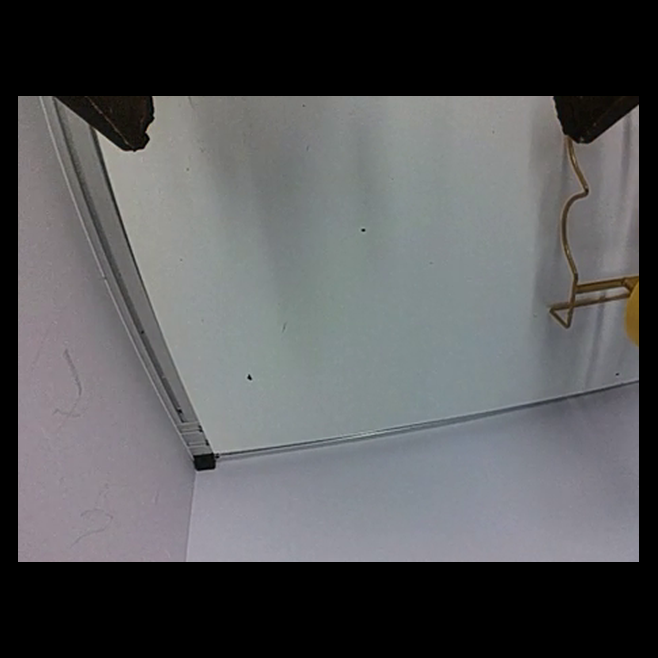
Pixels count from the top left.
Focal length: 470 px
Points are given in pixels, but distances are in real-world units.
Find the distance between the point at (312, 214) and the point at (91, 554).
~374mm
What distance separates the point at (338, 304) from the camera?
~497mm
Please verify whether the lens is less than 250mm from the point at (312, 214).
no
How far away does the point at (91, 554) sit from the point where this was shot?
~344mm
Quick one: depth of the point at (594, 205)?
~446mm
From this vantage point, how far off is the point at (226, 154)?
~393mm
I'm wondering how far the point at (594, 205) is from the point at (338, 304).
~308mm
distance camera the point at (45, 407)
~333mm
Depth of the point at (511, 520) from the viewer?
~518mm
